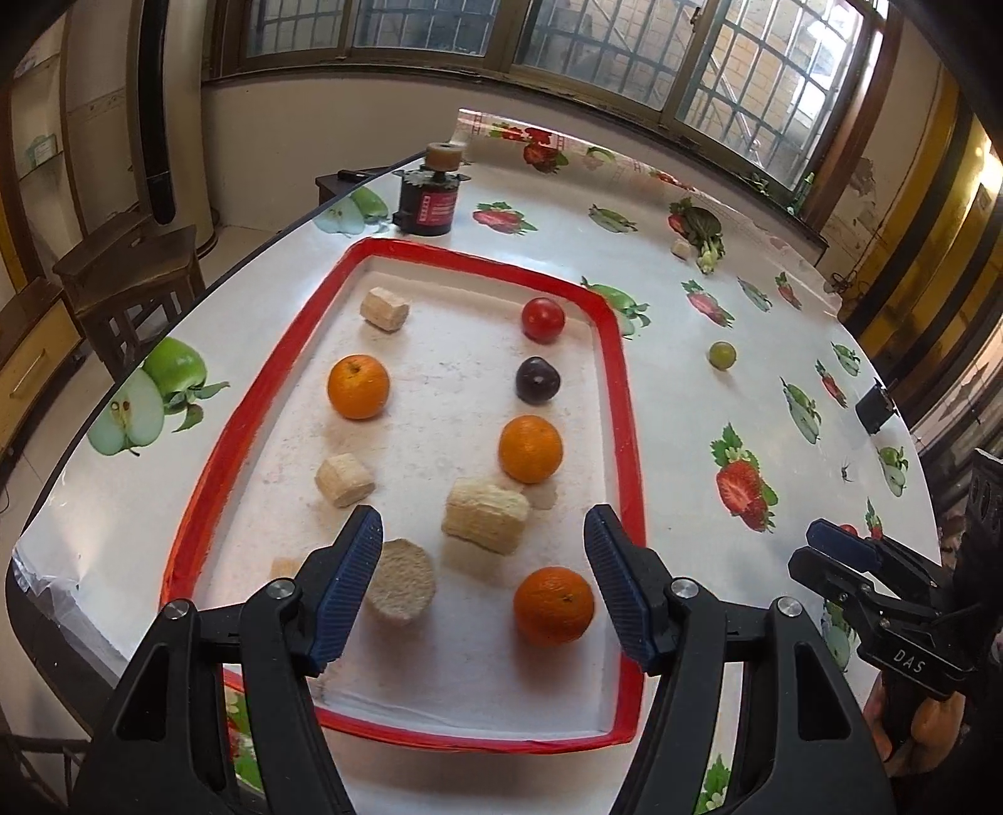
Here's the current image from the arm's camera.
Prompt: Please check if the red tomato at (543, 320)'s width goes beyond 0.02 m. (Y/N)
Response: Y

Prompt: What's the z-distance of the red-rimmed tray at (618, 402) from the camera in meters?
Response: 0.23 m

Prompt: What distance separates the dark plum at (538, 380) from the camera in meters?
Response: 0.23 m

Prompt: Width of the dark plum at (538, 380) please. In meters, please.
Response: 0.03 m

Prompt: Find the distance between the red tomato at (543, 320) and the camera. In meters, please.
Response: 0.26 m

